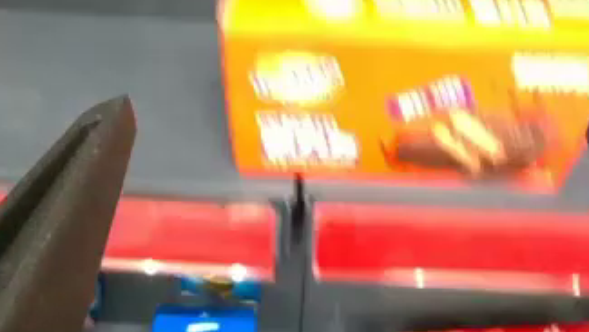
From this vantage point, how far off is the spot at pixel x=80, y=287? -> About 9.9 cm from the camera.
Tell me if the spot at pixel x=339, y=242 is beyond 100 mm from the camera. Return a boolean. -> True
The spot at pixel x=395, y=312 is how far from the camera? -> Estimated at 72.2 cm.
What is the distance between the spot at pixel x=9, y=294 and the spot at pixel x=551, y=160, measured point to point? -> Straight line: 28.6 cm.
